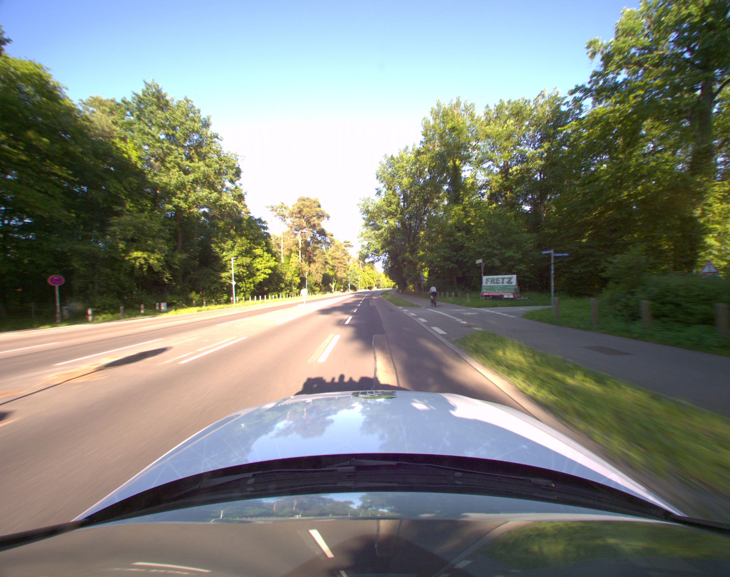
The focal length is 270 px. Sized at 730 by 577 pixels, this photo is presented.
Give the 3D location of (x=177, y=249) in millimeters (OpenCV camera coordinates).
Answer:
(-21020, -4025, 29780)

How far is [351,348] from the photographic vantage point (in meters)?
7.03

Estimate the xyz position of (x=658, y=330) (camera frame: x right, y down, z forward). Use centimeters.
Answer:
(769, 115, 730)

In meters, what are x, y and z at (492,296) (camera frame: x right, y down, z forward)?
(9.65, 0.77, 21.52)

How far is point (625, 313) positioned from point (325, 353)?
9469mm

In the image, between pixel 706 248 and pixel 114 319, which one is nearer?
pixel 114 319

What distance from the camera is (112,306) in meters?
20.1

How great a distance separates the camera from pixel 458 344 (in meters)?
7.22

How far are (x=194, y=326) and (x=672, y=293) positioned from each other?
54.6ft

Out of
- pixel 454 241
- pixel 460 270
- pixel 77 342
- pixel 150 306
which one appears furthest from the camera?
pixel 460 270

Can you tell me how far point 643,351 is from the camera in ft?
19.3

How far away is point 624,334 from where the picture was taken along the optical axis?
7.51 meters

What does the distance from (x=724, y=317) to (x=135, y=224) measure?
30.3 metres

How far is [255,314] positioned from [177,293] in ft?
59.4

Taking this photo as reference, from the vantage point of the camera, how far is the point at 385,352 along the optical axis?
6471 millimetres

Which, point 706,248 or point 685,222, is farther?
point 706,248

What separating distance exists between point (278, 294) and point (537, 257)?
3946cm

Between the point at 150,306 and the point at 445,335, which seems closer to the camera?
the point at 445,335

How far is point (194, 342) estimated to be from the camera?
813 cm

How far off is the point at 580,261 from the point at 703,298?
16.9m

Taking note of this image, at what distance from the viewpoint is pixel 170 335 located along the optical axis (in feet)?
32.1

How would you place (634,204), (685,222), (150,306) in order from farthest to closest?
(150,306)
(634,204)
(685,222)

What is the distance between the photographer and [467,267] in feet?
98.1
